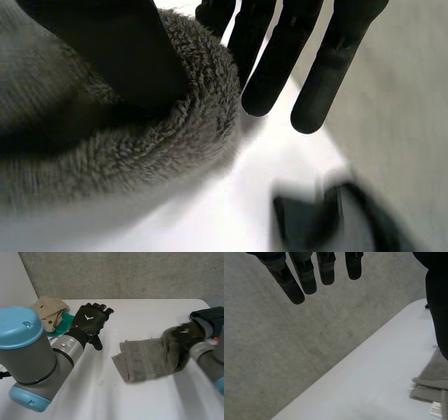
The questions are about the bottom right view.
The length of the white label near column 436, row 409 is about 1 inch.
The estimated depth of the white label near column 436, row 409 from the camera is 11 inches.
